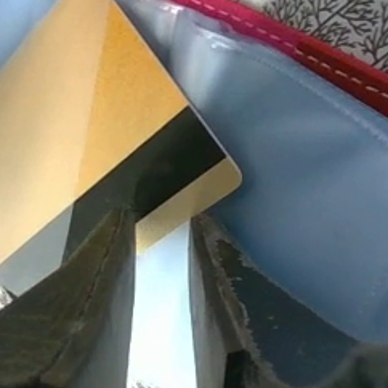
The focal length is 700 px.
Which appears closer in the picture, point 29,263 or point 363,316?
point 363,316

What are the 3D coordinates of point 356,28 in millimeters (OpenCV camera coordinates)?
(29, -29, 122)

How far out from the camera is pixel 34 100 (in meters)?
0.162

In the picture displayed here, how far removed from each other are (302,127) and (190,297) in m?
0.053

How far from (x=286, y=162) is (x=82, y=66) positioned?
50mm

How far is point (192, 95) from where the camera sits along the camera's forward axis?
141mm

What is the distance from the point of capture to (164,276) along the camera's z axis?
162 mm

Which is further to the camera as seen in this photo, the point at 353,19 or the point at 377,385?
the point at 353,19

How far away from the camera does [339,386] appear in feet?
0.118

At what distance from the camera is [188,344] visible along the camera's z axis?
169 millimetres

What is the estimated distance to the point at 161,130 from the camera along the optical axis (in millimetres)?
144

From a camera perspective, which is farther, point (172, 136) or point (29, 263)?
point (29, 263)

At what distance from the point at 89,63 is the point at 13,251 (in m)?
0.062

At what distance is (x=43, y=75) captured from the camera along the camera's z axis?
158mm

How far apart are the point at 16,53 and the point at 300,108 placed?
7.1 centimetres

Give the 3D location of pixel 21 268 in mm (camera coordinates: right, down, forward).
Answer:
(-46, 20, 185)

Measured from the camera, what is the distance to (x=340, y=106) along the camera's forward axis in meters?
0.125
